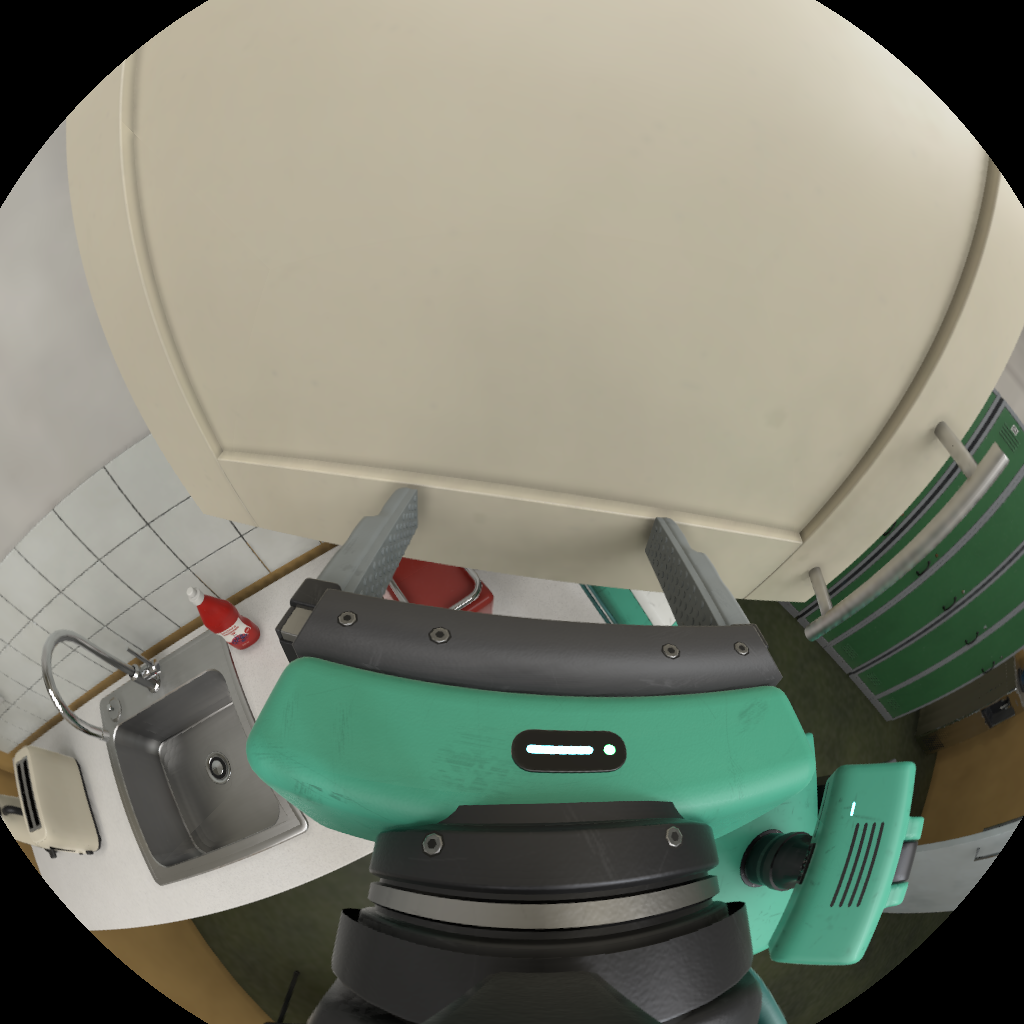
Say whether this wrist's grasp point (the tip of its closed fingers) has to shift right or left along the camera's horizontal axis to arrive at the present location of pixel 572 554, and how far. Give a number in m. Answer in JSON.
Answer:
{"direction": "right", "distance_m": 0.021}

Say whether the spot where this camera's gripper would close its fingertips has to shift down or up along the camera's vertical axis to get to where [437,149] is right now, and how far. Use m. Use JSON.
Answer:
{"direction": "up", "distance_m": 0.109}

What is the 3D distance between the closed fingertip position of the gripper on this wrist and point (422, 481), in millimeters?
57

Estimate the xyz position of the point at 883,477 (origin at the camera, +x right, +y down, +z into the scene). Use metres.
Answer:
(0.193, -0.018, 0.114)

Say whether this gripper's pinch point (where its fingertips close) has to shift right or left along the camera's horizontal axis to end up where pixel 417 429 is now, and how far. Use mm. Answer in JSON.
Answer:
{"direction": "left", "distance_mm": 52}

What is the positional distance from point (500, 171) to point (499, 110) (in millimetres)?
21

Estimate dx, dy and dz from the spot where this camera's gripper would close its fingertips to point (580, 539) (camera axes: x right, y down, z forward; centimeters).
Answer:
(2.4, 1.0, 1.7)

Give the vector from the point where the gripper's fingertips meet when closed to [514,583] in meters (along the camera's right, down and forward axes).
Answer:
(-0.006, 0.154, 0.620)

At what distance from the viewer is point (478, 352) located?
0.119 m

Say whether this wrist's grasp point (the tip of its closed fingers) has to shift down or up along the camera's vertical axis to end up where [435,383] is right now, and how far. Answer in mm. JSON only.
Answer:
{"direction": "up", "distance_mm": 54}

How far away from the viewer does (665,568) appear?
0.465 feet

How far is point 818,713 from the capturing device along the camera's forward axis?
1312 millimetres

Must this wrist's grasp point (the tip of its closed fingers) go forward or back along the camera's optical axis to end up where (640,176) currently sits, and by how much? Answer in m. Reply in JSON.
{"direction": "back", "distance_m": 0.099}

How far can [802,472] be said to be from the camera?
134 millimetres

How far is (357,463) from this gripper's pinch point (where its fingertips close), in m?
0.094

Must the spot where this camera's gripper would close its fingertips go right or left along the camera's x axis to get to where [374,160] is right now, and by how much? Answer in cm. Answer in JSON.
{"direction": "left", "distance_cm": 5.3}

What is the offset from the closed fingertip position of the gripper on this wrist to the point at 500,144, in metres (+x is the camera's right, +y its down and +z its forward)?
(-0.015, -0.107, -0.102)

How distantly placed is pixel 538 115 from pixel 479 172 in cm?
2.5

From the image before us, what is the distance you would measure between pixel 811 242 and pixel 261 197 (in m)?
0.187

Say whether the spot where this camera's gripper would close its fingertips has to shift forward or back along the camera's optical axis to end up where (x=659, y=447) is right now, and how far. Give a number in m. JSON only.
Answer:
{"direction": "back", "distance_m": 0.024}
